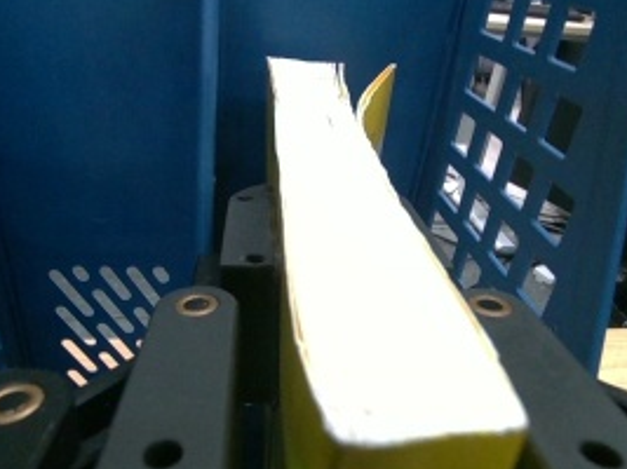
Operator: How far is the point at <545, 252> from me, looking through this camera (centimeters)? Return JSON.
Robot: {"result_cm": 13}
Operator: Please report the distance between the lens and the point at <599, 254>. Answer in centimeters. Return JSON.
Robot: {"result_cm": 11}
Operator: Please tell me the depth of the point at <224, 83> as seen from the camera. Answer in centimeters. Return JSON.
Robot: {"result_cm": 18}
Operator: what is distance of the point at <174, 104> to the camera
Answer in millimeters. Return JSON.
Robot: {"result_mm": 174}
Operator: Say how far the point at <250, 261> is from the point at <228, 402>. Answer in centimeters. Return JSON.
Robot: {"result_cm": 3}
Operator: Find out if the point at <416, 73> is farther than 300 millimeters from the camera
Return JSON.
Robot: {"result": false}
